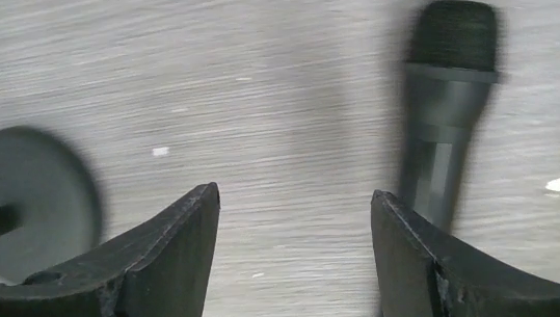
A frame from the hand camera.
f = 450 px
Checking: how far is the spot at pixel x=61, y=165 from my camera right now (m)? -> Around 0.280 m.
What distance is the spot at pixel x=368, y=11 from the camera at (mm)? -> The depth is 236 mm.
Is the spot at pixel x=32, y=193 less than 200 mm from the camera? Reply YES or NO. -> NO
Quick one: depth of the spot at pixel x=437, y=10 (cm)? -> Roughly 21.4 cm from the viewpoint.
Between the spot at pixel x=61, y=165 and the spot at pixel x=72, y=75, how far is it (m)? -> 0.056 m
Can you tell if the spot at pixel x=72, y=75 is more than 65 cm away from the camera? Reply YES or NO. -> NO
